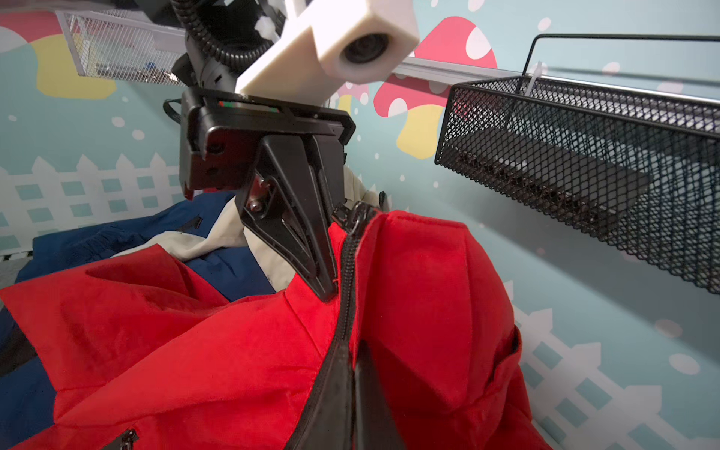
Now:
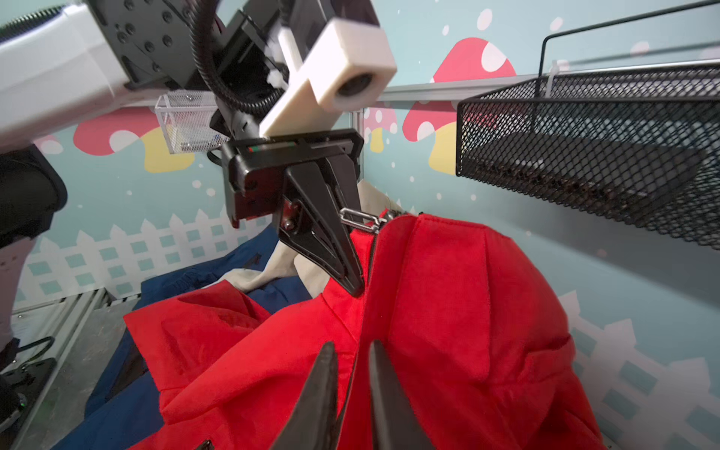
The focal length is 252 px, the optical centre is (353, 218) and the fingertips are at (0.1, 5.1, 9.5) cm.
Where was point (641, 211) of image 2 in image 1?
[607, 226]
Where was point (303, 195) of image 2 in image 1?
[280, 173]
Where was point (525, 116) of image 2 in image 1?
[504, 113]
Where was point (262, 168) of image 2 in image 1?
[232, 129]
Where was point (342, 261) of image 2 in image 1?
[315, 258]
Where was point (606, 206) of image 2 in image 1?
[576, 217]
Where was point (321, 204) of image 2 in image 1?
[300, 188]
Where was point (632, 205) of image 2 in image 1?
[600, 220]
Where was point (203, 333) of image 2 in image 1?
[122, 318]
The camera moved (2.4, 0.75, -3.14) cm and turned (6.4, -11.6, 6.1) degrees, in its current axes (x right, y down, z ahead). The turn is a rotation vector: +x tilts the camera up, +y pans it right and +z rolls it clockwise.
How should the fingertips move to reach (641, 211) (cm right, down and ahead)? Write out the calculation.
Same point in image 1: (607, 226)
Lens distortion: small
Without the rotation = (607, 226) rotated by (-6.4, 11.6, -6.1) degrees = (741, 222)
Shift in x = 741 − 641 = 100 px
Pixels from centre = 741 − 353 = 388 px
Depth = (focal length × move right − pixels from centre × move ahead) ÷ shift = (252 × 2.4 − 388 × (-3.14)) ÷ 100 = (604.8 − (-1218.32)) ÷ 100 = 1823.12 ÷ 100 = 18.2 cm
Right of the camera = (x − centre x) × depth ÷ focal length = (641 − 353) × 18.2 ÷ 252 = 20.8 cm
Down from the camera = (y − centre y) × depth ÷ focal length = (211 − 218) × 18.2 ÷ 252 = -0.5 cm
From the fingertips = (right, down, depth) − fingertips = (20.8, -0.5, 18.2) − (0.1, 5.1, 9.5) = (20.7, -5.6, 8.7) cm
Between the fingers? no
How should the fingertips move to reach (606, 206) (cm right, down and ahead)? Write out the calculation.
Same point in image 1: (576, 217)
Lens distortion: small
Without the rotation = (576, 217) rotated by (-6.4, 11.6, -6.1) degrees = (689, 216)
Shift in x = 689 − 606 = 83 px
Pixels from centre = 689 − 353 = 336 px
Depth = (focal length × move right − pixels from centre × move ahead) ÷ shift = (252 × 2.4 − 336 × (-3.14)) ÷ 83 = (604.8 − (-1055.04)) ÷ 83 = 1659.84 ÷ 83 = 20.0 cm
Right of the camera = (x − centre x) × depth ÷ focal length = (606 − 353) × 20.0 ÷ 252 = 20.1 cm
Down from the camera = (y − centre y) × depth ÷ focal length = (206 − 218) × 20.0 ÷ 252 = -1.0 cm
From the fingertips = (right, down, depth) − fingertips = (20.1, -1.0, 20.0) − (0.1, 5.1, 9.5) = (20.0, -6.1, 10.5) cm
Between the fingers? no
